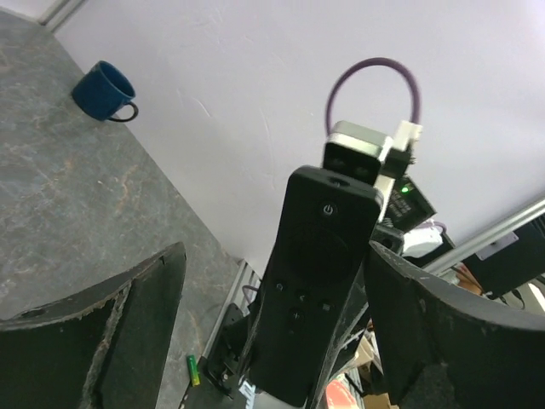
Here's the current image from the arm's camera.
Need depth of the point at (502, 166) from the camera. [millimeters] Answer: Maybe 786 mm.
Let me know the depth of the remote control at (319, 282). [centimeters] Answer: Somewhere near 14.8 cm.
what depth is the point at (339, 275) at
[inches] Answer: 5.6 in from the camera.
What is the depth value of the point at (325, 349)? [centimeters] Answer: About 16.9 cm.
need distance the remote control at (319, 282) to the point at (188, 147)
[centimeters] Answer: Best guess: 73.2 cm.
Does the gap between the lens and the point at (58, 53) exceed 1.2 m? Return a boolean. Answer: false
